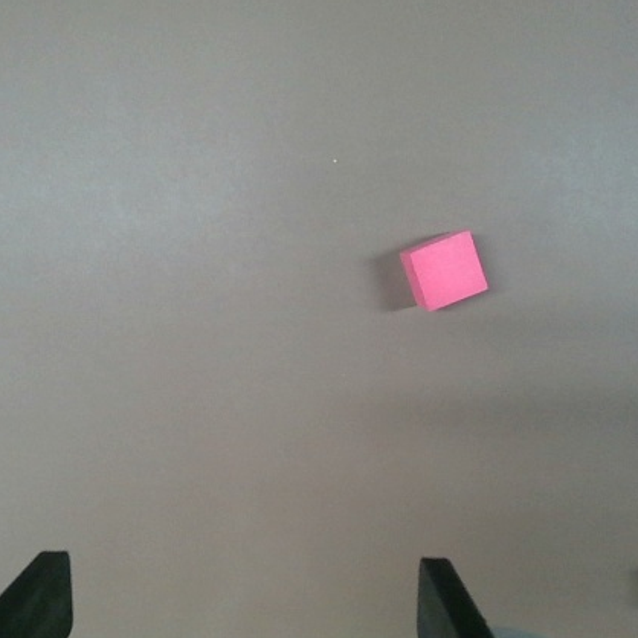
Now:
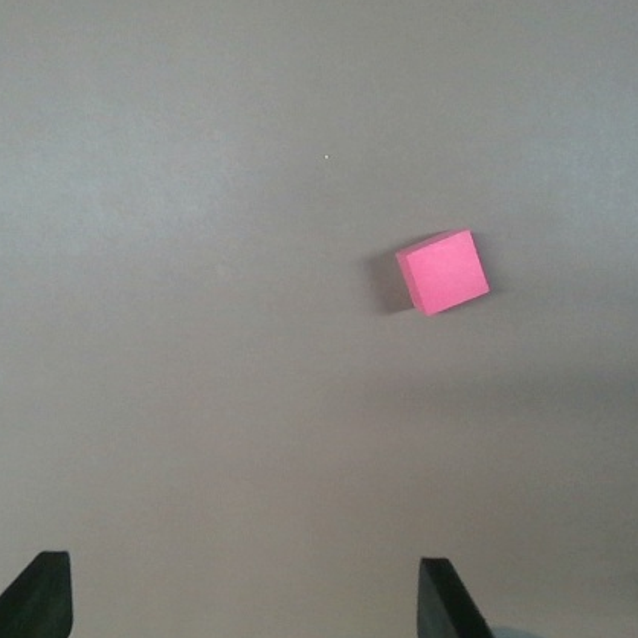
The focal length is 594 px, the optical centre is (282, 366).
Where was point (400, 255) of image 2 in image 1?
[404, 254]
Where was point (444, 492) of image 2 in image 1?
[444, 483]
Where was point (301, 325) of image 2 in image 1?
[308, 321]
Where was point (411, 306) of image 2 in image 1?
[413, 303]
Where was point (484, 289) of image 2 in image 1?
[483, 287]
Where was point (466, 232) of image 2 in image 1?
[467, 233]
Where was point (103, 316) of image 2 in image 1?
[119, 310]
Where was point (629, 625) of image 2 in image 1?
[622, 616]
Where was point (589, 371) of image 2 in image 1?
[583, 368]
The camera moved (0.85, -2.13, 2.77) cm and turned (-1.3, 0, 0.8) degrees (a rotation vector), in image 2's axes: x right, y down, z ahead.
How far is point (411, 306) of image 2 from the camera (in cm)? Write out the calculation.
Match in image 1: (413, 303)
Lens distortion: small
With the camera's turn undone = (413, 303) rotated by (1.3, 0, -0.8) degrees = (412, 288)
Parallax in y = 288 - 306 = -18 px
Pixels from centre = 288 - 366 = -78 px
Depth = (focal length * move down - pixels from centre * move ahead) / parallax = (594 * (-2.13) - (-78) * 2.77) / (-18) = (-1265.22 - (-216.06)) / (-18) = -1049.16 / (-18) = 58.3 cm
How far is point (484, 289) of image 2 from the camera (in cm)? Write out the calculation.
Match in image 1: (483, 287)
Lens distortion: small
With the camera's turn undone = (483, 287) rotated by (1.3, 0, -0.8) degrees = (482, 270)
Parallax in y = 270 - 289 = -19 px
Pixels from centre = 270 - 366 = -96 px
Depth = (focal length * move down - pixels from centre * move ahead) / parallax = (594 * (-2.13) - (-96) * 2.77) / (-19) = (-1265.22 - (-265.92)) / (-19) = -999.3 / (-19) = 52.6 cm
